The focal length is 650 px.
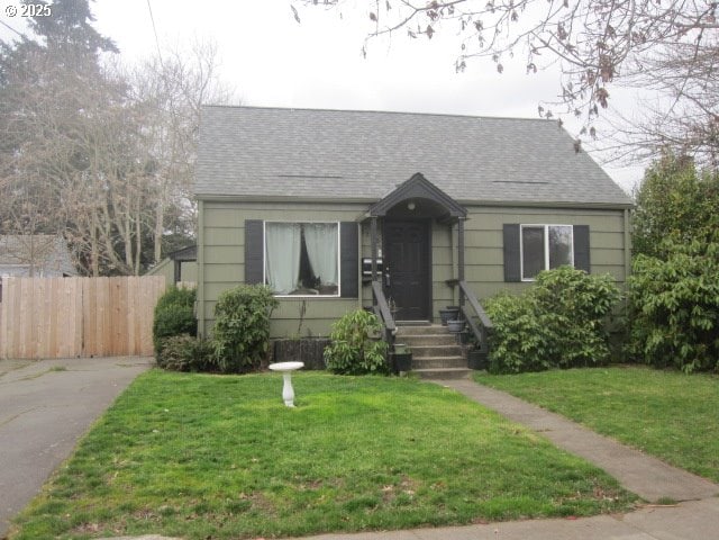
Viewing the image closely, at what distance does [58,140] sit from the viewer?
22.4 meters

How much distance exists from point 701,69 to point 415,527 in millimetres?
5626

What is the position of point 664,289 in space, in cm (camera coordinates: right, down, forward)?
(540, 35, 1155)

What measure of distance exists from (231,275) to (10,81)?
21.4 m

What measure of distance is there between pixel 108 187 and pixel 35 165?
2.49 metres

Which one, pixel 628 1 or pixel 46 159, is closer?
pixel 628 1

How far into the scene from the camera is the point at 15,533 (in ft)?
14.1

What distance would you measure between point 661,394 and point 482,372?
2.90 m

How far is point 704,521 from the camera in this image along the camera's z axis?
4746mm

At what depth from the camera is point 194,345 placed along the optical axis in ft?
36.8

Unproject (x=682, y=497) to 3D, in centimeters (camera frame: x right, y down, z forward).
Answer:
(259, 183, 524)

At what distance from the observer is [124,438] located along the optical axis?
641 cm

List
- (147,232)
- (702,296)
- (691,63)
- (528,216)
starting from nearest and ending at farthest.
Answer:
(691,63) → (702,296) → (528,216) → (147,232)

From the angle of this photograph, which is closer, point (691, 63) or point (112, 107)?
point (691, 63)

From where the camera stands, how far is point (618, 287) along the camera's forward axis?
13359 millimetres

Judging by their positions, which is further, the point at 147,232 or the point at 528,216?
the point at 147,232

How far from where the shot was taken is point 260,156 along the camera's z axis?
13102mm

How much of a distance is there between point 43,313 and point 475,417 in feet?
35.4

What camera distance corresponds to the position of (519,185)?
13445 millimetres

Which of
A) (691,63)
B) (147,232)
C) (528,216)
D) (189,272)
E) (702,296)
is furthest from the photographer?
(147,232)

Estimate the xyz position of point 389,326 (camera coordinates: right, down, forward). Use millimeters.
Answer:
(497, 947, 10883)

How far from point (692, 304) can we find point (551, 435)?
18.2ft

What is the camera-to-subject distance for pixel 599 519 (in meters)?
4.79
